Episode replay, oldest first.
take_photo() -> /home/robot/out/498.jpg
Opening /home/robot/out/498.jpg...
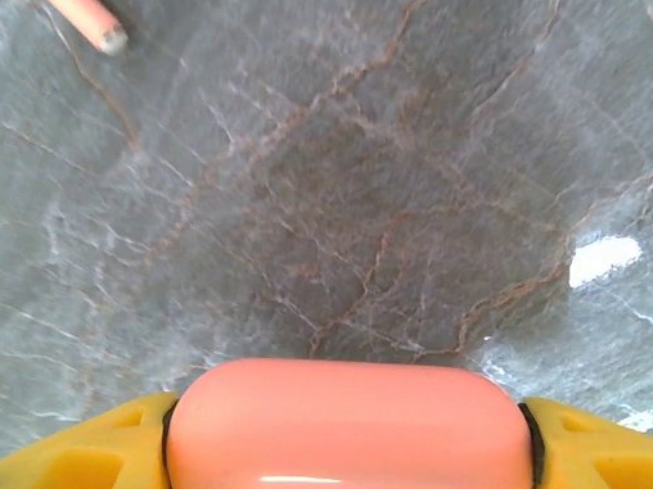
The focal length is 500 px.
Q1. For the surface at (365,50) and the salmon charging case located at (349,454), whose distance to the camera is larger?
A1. surface at (365,50)

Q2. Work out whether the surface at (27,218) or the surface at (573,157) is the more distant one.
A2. surface at (27,218)

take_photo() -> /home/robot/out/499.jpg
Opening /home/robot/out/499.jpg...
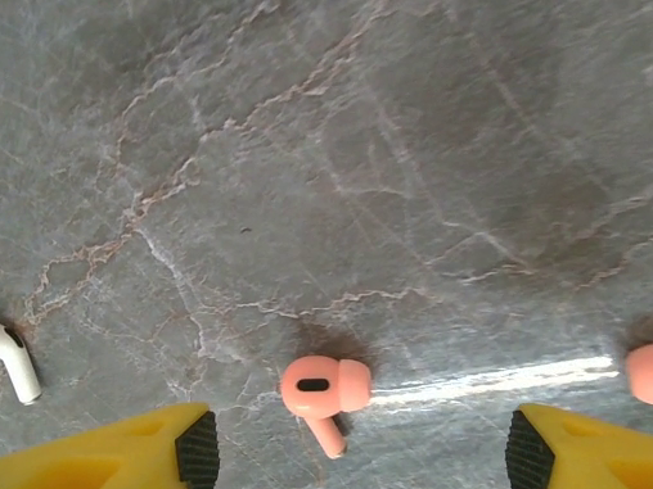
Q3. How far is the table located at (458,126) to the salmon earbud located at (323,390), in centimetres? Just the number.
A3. 6.8

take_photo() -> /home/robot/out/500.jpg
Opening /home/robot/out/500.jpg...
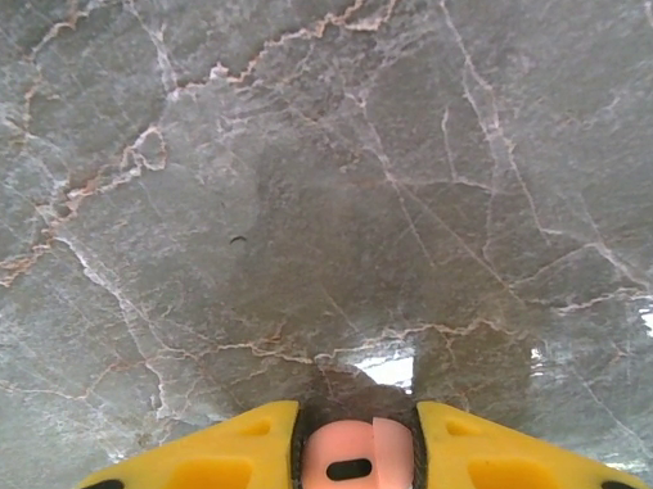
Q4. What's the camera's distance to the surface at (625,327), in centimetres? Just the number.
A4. 7.9

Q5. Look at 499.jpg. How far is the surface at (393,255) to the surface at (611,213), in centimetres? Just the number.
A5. 4.7

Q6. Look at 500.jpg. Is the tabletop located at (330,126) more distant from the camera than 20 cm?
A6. no

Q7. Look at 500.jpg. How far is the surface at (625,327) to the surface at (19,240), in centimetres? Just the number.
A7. 10.3

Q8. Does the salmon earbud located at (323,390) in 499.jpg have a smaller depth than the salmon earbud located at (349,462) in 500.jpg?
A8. no

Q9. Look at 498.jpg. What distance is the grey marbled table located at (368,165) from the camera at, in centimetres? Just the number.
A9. 9.7

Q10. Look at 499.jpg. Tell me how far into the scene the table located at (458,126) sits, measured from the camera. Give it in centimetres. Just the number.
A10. 10.2

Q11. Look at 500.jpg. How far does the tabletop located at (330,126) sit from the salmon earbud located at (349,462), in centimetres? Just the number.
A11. 5.5

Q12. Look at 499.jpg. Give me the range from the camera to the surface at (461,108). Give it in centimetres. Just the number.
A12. 10.0

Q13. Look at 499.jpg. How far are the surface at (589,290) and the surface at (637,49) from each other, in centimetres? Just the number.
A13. 5.0

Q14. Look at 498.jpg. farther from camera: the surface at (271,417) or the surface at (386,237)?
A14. surface at (386,237)

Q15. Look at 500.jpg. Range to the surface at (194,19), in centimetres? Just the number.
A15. 7.1

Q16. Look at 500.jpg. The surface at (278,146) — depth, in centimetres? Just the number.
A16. 7.6

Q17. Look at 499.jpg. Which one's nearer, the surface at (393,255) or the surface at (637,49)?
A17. surface at (637,49)

